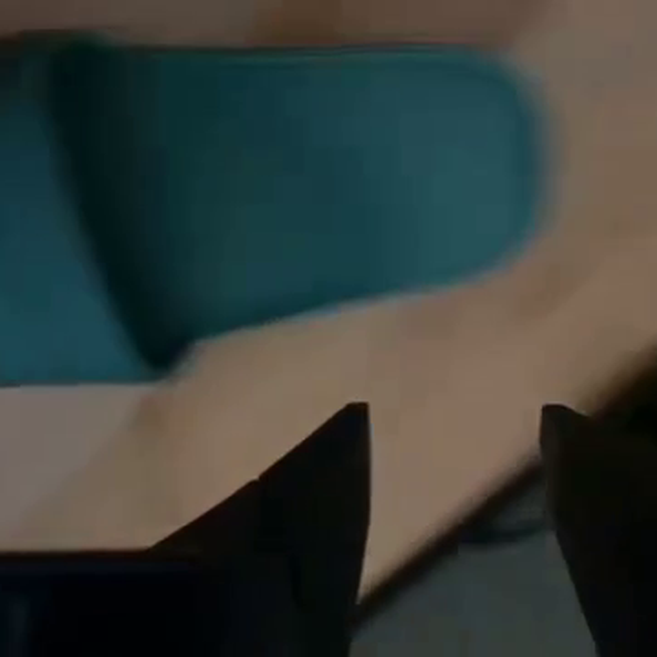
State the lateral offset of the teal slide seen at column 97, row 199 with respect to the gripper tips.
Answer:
Left by 9.3 cm.
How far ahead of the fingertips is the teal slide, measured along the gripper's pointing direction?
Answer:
Roughly 6.4 cm.
